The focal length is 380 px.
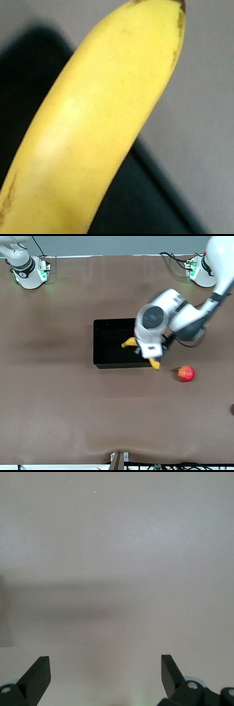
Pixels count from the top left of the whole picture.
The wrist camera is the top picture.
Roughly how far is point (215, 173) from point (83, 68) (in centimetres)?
21.3

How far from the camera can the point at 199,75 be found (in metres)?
0.303

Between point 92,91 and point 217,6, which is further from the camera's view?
point 217,6

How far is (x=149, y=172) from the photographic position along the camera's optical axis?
30.9 cm

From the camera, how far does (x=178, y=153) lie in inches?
12.14

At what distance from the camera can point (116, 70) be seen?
125mm

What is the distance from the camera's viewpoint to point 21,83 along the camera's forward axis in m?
0.298

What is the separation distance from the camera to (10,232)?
113 millimetres

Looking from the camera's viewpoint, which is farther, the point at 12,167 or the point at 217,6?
the point at 217,6

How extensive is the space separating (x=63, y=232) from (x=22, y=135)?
0.199m

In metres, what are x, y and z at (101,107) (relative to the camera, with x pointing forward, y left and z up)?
(0.121, 0.005, 0.003)

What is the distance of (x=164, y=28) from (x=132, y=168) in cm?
18.8

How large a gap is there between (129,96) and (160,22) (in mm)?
29

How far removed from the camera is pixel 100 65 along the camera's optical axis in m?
0.126

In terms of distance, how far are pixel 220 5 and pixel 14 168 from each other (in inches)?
9.01

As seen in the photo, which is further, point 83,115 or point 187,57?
point 187,57

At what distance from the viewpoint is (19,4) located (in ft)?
0.965

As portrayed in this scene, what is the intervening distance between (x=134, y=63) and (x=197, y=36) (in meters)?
0.186

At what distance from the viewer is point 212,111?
0.306 meters

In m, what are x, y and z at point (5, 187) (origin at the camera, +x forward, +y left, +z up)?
(0.120, 0.037, -0.024)

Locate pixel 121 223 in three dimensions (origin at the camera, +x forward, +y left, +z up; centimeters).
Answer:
(31.1, -0.4, -8.9)
